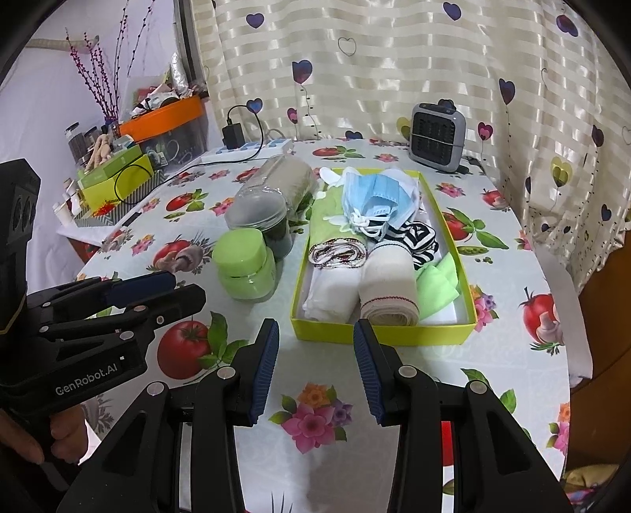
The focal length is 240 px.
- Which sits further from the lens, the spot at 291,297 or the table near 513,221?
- the table near 513,221
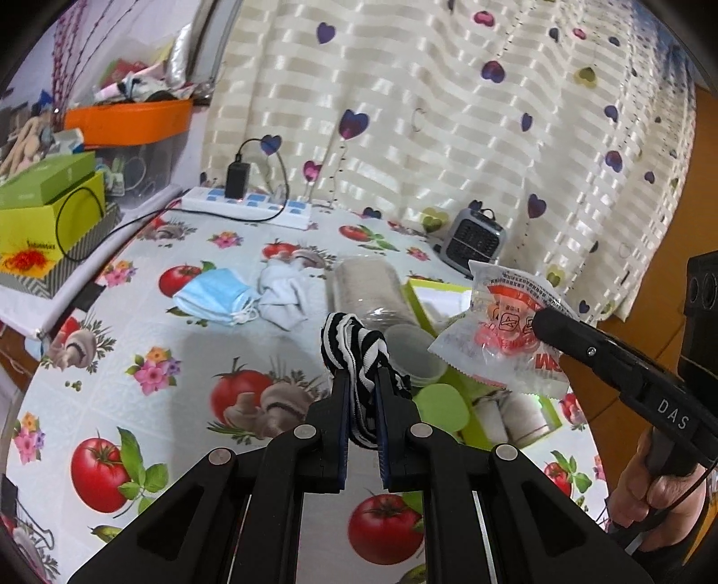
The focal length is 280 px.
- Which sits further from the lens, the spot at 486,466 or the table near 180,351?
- the table near 180,351
